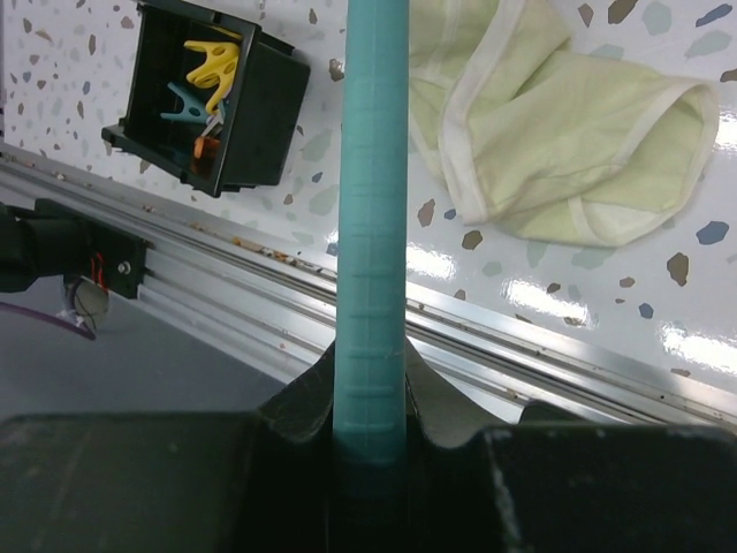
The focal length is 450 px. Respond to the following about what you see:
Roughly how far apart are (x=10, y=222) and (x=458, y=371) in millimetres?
436

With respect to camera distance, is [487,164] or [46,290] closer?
[487,164]

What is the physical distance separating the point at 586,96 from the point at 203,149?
0.939 ft

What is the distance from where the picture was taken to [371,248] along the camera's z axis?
2.67 inches

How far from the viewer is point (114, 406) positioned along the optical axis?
1.800 ft

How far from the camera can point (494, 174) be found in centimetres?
29.2

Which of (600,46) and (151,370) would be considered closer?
(600,46)

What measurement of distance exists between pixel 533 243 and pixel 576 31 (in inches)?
5.20

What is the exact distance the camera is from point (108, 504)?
30mm

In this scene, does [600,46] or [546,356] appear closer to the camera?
[600,46]

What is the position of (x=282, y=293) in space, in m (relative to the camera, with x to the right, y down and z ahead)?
(-0.085, 0.009, 0.408)

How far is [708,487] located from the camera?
0.031m

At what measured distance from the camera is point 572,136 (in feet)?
0.931

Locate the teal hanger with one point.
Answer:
(373, 174)

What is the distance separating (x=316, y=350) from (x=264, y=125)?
190 mm

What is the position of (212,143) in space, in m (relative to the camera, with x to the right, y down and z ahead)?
(-0.138, -0.117, 0.376)

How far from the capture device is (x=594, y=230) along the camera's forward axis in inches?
11.26

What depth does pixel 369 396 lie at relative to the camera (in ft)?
0.227
